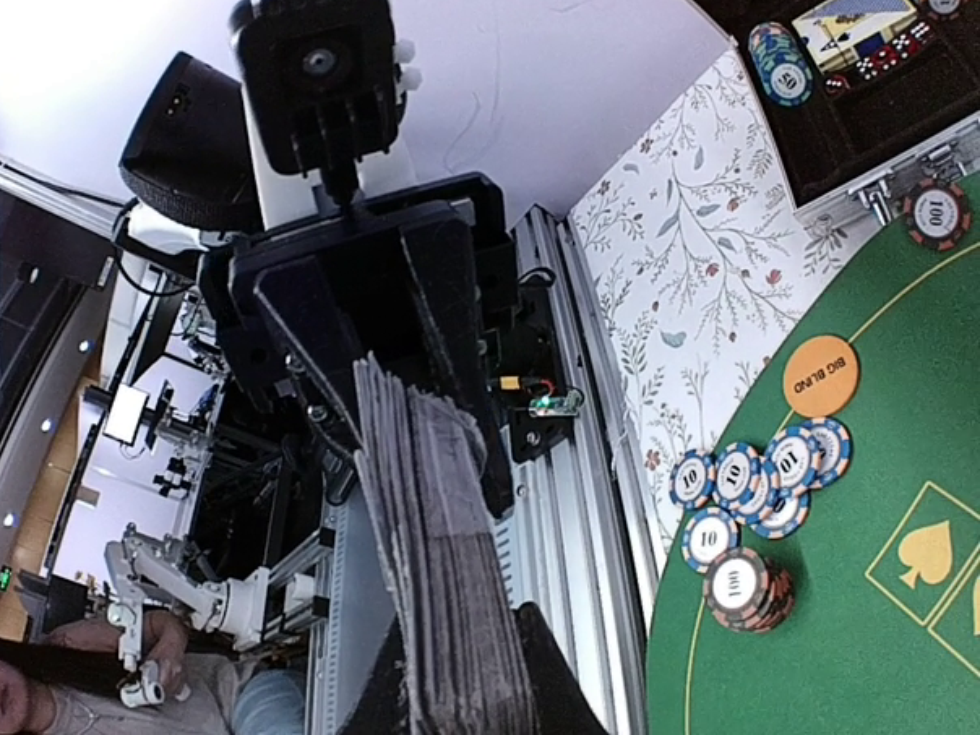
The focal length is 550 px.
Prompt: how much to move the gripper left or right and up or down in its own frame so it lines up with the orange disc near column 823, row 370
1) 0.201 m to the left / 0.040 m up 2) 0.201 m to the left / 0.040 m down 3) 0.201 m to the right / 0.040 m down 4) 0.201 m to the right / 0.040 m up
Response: 3

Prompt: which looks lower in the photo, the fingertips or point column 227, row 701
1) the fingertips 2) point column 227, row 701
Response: 2

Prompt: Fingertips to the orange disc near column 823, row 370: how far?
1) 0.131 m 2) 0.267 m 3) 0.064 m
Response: 2

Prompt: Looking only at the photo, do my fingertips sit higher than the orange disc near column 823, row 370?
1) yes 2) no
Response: 2

